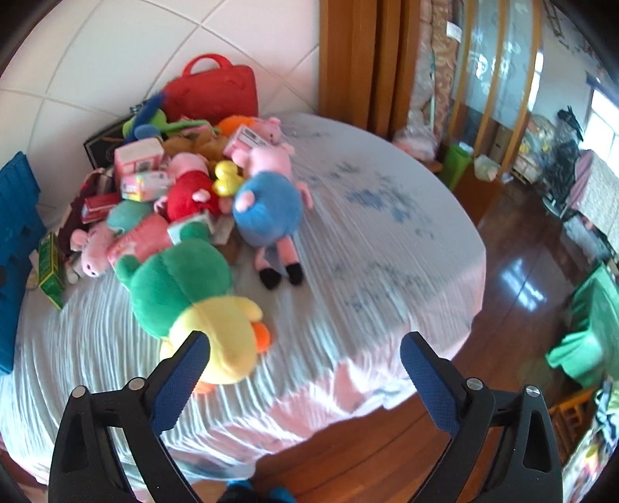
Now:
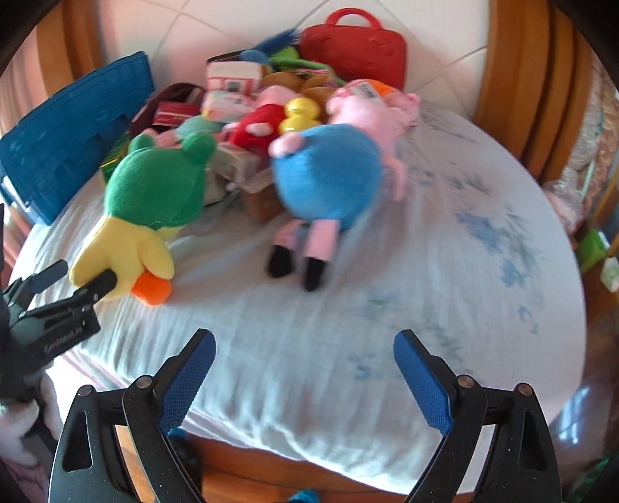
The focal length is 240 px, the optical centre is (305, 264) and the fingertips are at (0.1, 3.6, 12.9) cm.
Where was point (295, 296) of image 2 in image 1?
[294, 291]
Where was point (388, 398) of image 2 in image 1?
[379, 308]
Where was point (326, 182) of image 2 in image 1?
[279, 216]
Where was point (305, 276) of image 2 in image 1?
[289, 277]
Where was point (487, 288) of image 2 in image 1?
[391, 229]
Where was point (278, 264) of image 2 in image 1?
[270, 280]
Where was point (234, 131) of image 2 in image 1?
[177, 204]
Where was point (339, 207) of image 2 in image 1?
[289, 227]
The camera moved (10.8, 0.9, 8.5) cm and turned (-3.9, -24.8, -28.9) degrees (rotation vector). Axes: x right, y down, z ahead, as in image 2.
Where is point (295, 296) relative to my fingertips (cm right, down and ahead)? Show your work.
Same point in image 1: (294, 291)
Lens distortion: small
Corrected for the turn = (294, 291) rotated by (3.9, 24.8, 28.9) degrees = (389, 294)
Shift in x = 389 - 295 = 94 px
Pixels from centre = 389 - 305 = 84 px
Depth = (focal length * move right - pixels from centre * move ahead) / shift = (240 * 10.8 - 84 * 8.5) / 94 = (2592 - 714) / 94 = 1878 / 94 = 20.0 cm
Right of the camera = (x - centre x) * depth / focal length = (295 - 305) * 20.0 / 240 = -0.8 cm
Down from the camera = (y - centre y) * depth / focal length = (296 - 264) * 20.0 / 240 = 2.7 cm
Offset = (right, down, depth) - fingertips = (-0.8, 2.7, 20.0) - (0.1, 3.6, 12.9) = (-0.9, -0.9, 7.1) cm
Between the fingers? no
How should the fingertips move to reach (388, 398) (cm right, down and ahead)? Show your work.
Same point in image 1: (379, 308)
Lens distortion: too large to triangulate
Depth by eye: about 15.0 cm
Right of the camera: about 6.2 cm
Down from the camera: about 10.0 cm
Offset = (right, down, depth) - fingertips = (6.2, 10.0, 15.0) - (0.1, 3.6, 12.9) = (6.1, 6.4, 2.1) cm
Between the fingers? no
